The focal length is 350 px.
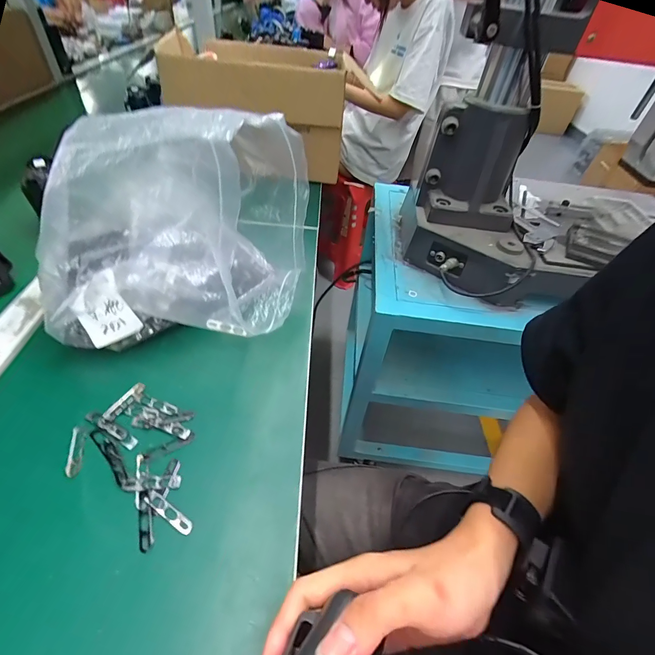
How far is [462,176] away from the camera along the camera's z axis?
0.701 metres

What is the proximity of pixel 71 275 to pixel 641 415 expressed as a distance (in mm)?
485

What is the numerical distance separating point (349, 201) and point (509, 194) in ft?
2.466

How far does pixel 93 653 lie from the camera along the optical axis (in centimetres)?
21.7

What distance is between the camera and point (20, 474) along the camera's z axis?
284mm

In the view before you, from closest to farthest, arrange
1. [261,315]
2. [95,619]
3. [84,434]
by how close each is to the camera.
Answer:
1. [95,619]
2. [84,434]
3. [261,315]

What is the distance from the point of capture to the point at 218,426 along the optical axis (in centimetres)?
33.1

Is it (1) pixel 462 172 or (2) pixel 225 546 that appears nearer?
(2) pixel 225 546

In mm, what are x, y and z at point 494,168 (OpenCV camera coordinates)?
(322, -307, 680)

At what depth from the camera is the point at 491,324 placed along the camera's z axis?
60.1 cm

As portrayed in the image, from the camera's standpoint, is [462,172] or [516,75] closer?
[516,75]

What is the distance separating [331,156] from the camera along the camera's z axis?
2.103 ft

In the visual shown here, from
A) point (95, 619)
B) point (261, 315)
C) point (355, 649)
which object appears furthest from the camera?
point (261, 315)

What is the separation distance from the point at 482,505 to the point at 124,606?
258mm

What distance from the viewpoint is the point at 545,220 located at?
73.4 centimetres

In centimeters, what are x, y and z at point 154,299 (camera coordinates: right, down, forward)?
(-16.8, -2.8, 34.1)

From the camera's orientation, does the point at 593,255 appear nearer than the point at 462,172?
Yes

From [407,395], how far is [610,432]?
502mm

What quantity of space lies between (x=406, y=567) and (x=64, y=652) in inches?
8.55

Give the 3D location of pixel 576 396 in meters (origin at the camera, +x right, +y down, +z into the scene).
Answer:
(0.193, 0.053, 0.273)

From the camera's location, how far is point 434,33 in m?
1.077

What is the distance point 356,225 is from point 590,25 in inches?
38.45

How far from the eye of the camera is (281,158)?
1.322ft
